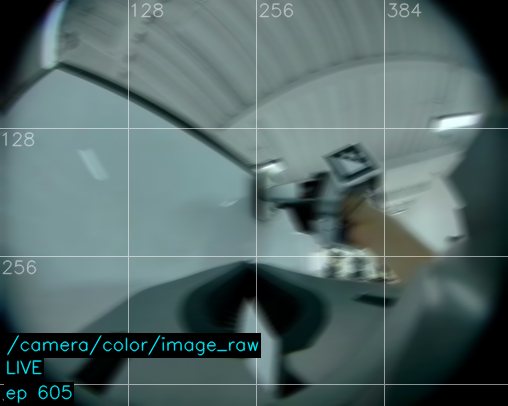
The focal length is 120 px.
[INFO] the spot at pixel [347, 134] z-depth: 130 cm
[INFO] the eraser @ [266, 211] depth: 25 cm
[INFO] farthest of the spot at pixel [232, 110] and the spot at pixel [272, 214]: the spot at pixel [232, 110]
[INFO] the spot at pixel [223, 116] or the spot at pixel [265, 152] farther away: the spot at pixel [265, 152]
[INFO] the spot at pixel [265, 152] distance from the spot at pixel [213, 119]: 87 cm
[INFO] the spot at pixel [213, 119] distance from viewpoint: 132 cm
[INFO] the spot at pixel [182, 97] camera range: 101 cm
